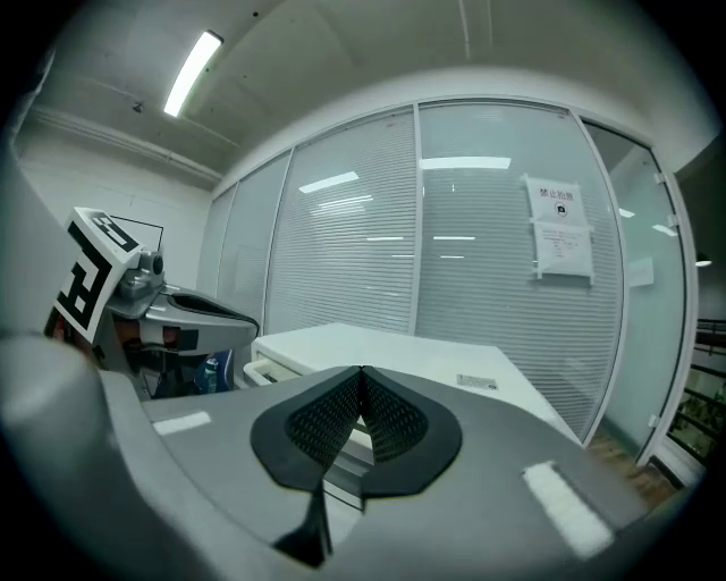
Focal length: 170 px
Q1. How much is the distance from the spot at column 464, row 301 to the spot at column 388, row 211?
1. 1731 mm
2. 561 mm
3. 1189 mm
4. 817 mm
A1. 2. 561 mm

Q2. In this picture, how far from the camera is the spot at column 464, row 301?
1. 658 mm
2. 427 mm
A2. 1. 658 mm

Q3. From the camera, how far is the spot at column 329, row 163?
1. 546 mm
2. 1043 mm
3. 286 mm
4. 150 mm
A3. 2. 1043 mm

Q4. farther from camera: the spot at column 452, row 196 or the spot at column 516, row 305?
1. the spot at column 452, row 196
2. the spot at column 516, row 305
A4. 1. the spot at column 452, row 196

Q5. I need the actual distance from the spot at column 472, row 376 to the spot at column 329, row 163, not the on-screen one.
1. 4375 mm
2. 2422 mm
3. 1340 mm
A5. 3. 1340 mm

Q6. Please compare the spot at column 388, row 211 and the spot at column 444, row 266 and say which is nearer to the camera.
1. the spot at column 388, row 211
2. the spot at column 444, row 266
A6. 2. the spot at column 444, row 266

